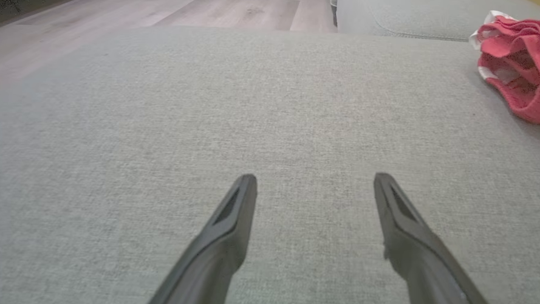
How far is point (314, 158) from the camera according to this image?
195 millimetres

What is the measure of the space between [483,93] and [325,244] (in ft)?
0.695

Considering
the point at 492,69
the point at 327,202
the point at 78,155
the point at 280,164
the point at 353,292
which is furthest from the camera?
the point at 492,69

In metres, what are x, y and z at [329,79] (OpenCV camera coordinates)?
(0.056, -0.068, 0.274)

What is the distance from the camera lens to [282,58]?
319mm

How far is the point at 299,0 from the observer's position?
2.234m

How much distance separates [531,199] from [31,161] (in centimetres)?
32.2

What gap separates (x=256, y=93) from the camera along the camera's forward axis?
0.259m

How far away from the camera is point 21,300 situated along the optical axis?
0.145 m

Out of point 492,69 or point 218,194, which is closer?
point 218,194

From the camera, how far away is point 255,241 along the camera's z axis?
6.16 inches

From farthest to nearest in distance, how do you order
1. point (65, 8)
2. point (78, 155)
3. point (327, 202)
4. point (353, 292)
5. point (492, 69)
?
1. point (65, 8)
2. point (492, 69)
3. point (78, 155)
4. point (327, 202)
5. point (353, 292)

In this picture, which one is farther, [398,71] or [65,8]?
[65,8]

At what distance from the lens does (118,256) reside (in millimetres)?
157

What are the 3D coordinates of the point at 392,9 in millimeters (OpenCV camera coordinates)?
(279, -328, 652)

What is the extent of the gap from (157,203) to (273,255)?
0.075m

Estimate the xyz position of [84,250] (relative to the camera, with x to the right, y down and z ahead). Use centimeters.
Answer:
(-9.4, 5.0, 16.1)

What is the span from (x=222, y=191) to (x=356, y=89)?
5.99 inches

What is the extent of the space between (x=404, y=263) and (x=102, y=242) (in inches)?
5.96

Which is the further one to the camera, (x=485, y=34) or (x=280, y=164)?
(x=485, y=34)

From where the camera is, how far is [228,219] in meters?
0.086

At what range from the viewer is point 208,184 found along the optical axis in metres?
0.186

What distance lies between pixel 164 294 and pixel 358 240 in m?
0.110
